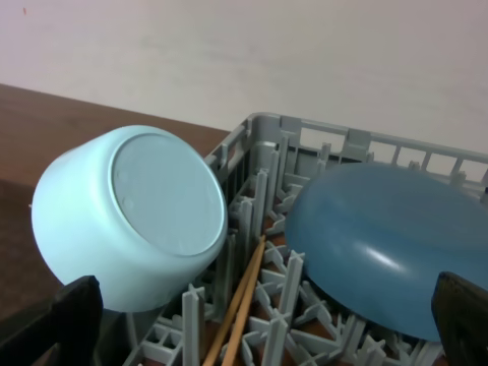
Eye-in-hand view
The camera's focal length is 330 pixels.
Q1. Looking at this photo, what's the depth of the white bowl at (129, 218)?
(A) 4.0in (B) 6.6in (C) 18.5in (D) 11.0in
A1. B

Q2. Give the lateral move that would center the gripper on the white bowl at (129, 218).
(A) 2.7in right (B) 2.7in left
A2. B

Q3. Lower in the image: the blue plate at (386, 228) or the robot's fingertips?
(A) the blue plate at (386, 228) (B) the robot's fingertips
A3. B

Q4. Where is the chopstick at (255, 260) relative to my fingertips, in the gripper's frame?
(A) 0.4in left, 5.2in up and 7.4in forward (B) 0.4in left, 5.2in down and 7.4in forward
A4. B

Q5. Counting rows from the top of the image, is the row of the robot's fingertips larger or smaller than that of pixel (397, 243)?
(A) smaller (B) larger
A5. B

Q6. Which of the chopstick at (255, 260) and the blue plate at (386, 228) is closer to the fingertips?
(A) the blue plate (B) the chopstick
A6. A

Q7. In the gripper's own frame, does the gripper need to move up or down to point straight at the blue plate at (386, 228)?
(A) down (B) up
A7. A

